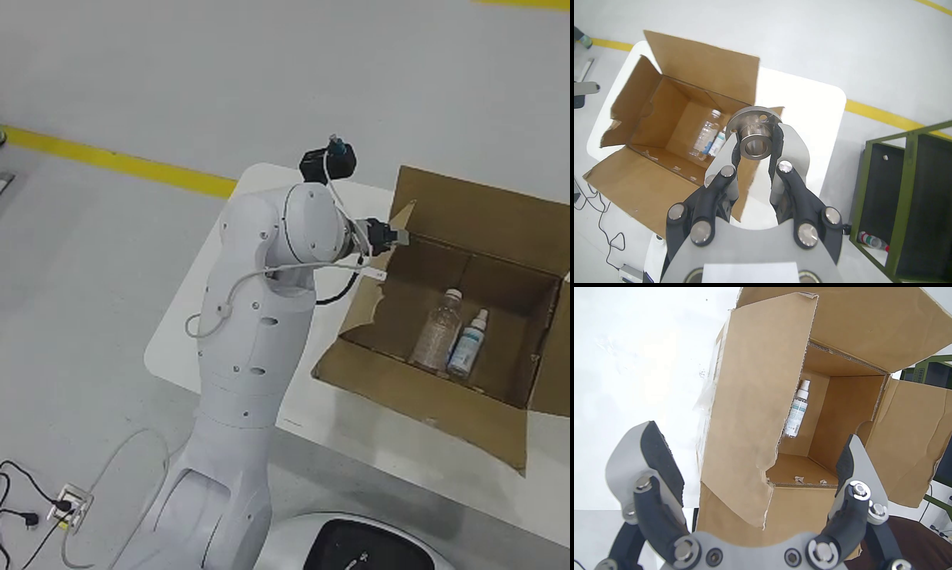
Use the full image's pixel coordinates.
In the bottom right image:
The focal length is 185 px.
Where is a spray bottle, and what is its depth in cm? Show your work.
Pixel: (797, 409)
Opposite edges: (789, 436), (807, 380)
Span in the image = √((807 − 789)² + (436 − 380)²) = 59 px
True span ≈ 14.0 cm
Depth = focal length × true span / span in the image = 185 × 14.0 / 59 = 43.9 cm
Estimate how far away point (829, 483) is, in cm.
35.8
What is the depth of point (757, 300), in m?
0.216
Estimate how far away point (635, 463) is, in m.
0.085
